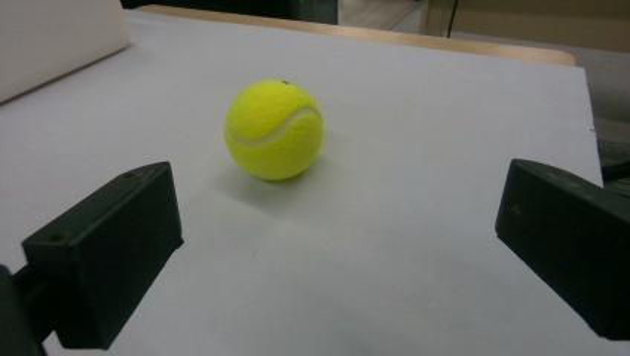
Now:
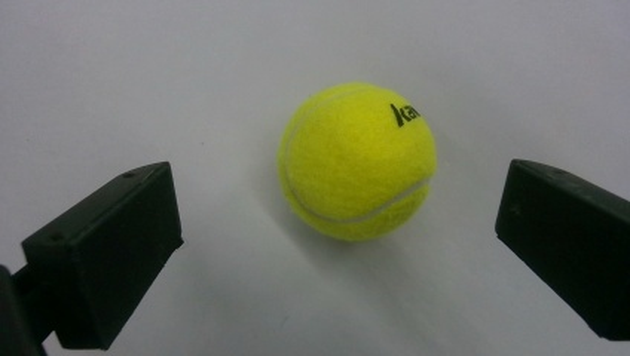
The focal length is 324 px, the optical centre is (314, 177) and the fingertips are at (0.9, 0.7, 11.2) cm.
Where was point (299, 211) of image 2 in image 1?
[242, 158]
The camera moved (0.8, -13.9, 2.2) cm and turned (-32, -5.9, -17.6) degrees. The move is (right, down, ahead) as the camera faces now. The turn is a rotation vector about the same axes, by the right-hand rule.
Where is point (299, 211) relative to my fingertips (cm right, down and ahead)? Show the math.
In image 1: (242, 158)
Lens distortion: small
Corrected for the turn = (242, 158) rotated by (32, 5.9, 17.6) degrees = (307, -70)
Disparity in y = -70 - 211 = -281 px
Pixels from centre = -70 - 177 = -247 px
Depth = (focal length * move down - pixels from centre * move ahead) / disparity = (324 * (-13.9) - (-247) * 2.2) / (-281) = (-4503.6 - (-543.4)) / (-281) = -3960.2 / (-281) = 14.1 cm
Right of the camera = (x - centre x) * depth / focal length = (299 - 314) * 14.1 / 324 = -0.7 cm
Down from the camera = (y - centre y) * depth / focal length = (211 - 177) * 14.1 / 324 = 1.5 cm
Offset = (right, down, depth) - fingertips = (-0.7, 1.5, 14.1) - (0.9, 0.7, 11.2) = (-1.6, 0.8, 2.9) cm
Between the fingers? no
